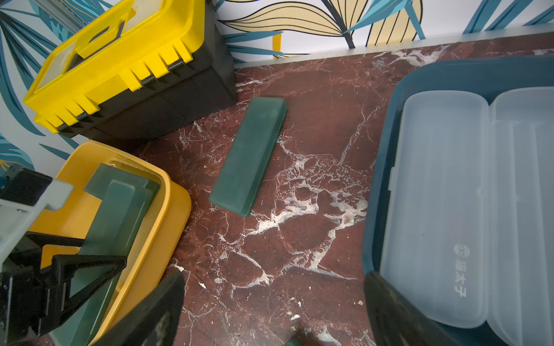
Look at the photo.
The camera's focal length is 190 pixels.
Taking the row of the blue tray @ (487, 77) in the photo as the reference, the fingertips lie below it.
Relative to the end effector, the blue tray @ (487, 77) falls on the right.
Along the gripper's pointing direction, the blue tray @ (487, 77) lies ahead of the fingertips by 0.158 meters.
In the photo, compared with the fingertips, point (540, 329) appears lower.
